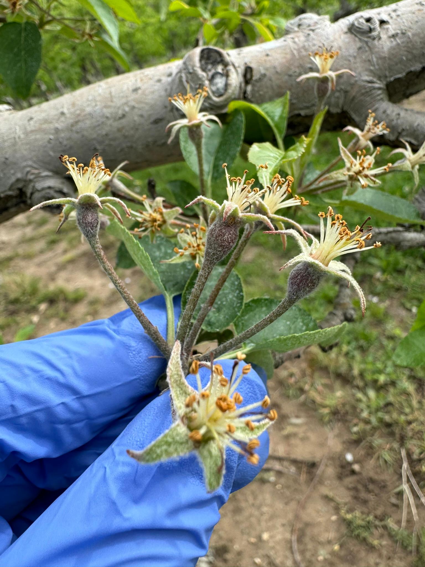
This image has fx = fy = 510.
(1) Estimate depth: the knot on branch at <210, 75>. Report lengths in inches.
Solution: Around 6.5 in
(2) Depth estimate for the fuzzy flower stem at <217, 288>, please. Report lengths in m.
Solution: Around 0.124 m
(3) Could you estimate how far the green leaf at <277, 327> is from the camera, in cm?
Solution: Around 13.8 cm
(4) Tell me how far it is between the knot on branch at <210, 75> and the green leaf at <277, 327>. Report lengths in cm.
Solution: Around 8.6 cm
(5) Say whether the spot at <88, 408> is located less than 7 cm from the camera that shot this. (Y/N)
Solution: N
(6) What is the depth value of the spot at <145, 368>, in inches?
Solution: Around 5.4 in
